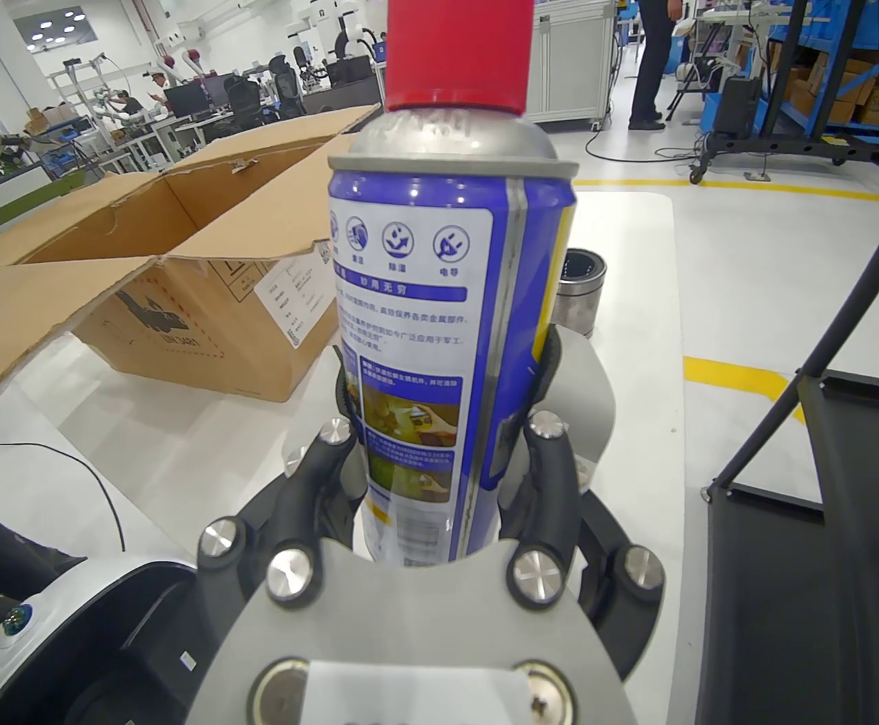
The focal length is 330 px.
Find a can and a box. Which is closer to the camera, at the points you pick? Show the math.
Can: pixel (453, 207), depth: about 6.3 cm
Box: pixel (175, 298), depth: about 22.8 cm
Depths: 6.3 < 22.8
Closer: can
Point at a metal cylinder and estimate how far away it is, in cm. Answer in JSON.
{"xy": [581, 283], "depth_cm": 24.0}
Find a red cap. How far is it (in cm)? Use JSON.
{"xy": [450, 51], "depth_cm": 6.4}
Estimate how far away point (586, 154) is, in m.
2.392
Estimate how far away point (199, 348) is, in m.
0.278
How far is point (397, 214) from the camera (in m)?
0.066
